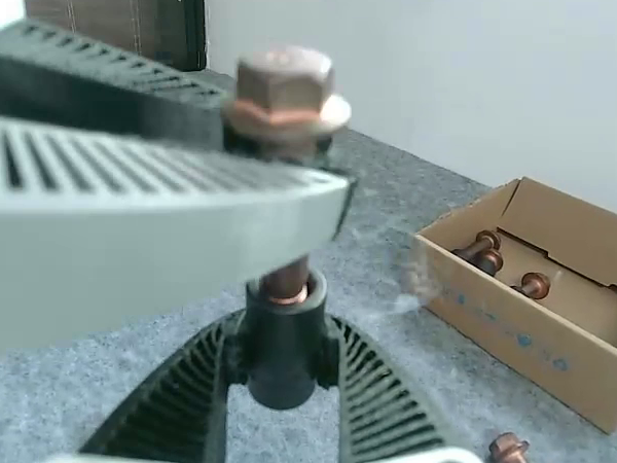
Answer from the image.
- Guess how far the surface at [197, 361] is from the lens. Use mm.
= 99
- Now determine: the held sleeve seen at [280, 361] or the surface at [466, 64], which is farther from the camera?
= surface at [466, 64]
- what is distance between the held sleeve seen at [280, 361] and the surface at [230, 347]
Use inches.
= 0.5
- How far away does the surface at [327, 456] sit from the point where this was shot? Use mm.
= 236
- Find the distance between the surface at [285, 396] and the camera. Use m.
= 0.116
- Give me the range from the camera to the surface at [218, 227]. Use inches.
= 2.7
